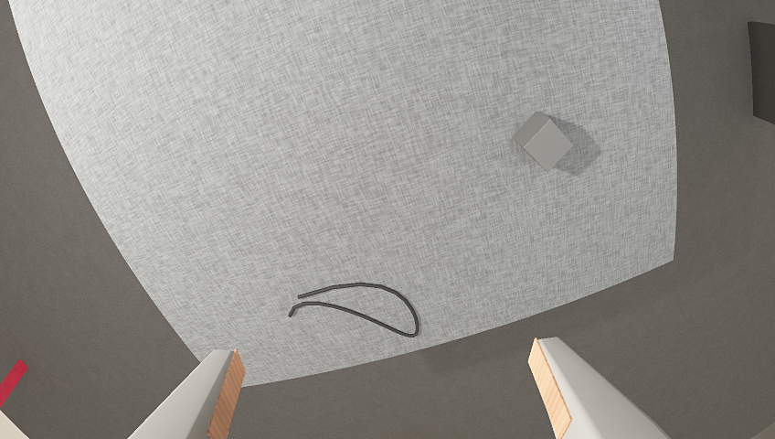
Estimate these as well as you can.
> By how much, and which way, is the cube off to the side of the gripper in cm? Use signs: + is left.
-16.0
> to reach the point at <327, 272> do the jaws go right?
nope
> how far to the point at <233, 77> from gripper tips in each direction
Report lengths in cm. Use signs: + is left and down and forward.
14.7, -5.5, 31.0
